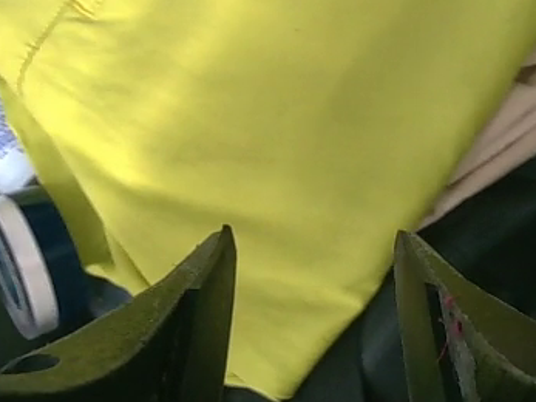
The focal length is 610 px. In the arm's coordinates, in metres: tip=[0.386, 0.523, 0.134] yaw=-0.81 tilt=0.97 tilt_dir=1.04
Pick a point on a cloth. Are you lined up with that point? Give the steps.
Cloth: at (238, 6)
Going straight down, the gripper lands at: (378, 233)
Error right in the image ≈ -0.052 m
Error up in the image ≈ 0.081 m
Image right, in the arm's axes = (cos(yaw), sin(yaw)) = (cos(-0.81), sin(-0.81)) = (0.689, -0.724)
Image up, in the arm's axes = (-sin(yaw), cos(yaw)) = (0.724, 0.689)
Move = error right × image right + error up × image up = -0.052 × (0.689, -0.724) + 0.081 × (0.724, 0.689) = (0.023, 0.093) m
Goal = tip + move = (0.386, 0.523) + (0.023, 0.093) = (0.409, 0.616) m
Length of the move = √(0.023² + 0.093²) = 0.096 m
Lined up (within 0.02 m)? 0.096 ≥ 0.02, so no
